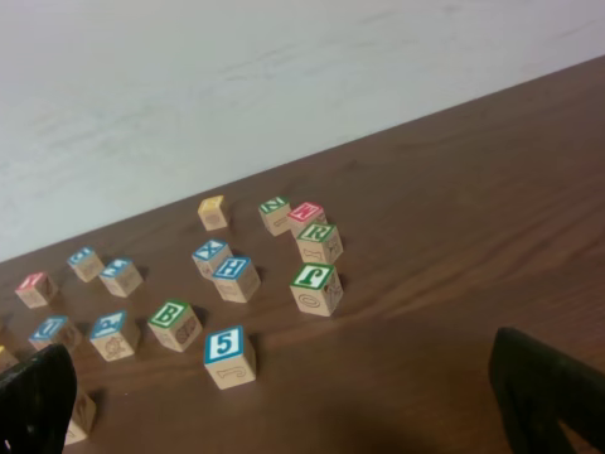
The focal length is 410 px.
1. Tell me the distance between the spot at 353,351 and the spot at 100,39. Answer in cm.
Measured point to point, the spot at 353,351 and the spot at 100,39 are 48.5 cm apart.
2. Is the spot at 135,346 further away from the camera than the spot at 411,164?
No.
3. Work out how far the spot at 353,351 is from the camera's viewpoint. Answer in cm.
The spot at 353,351 appears at a camera distance of 30.2 cm.
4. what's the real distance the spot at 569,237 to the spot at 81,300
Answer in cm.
The segment joining the spot at 569,237 and the spot at 81,300 has a length of 49.7 cm.
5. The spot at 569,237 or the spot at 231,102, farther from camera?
When the spot at 569,237 and the spot at 231,102 are compared by camera distance, the farther is the spot at 231,102.
